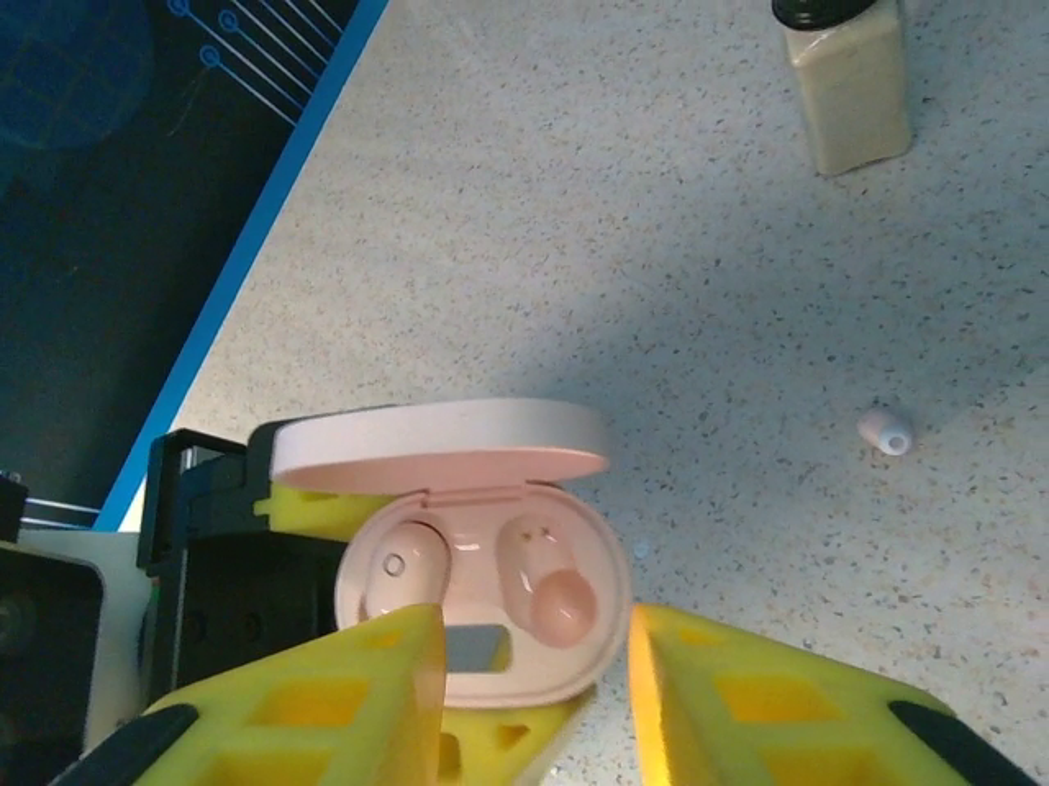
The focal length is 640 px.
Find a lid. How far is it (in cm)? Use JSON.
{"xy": [489, 442], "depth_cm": 9.5}
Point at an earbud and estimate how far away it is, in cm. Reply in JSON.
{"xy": [413, 557], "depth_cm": 12.2}
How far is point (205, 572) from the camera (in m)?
0.145
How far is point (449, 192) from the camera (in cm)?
47.1
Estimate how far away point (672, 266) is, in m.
0.350
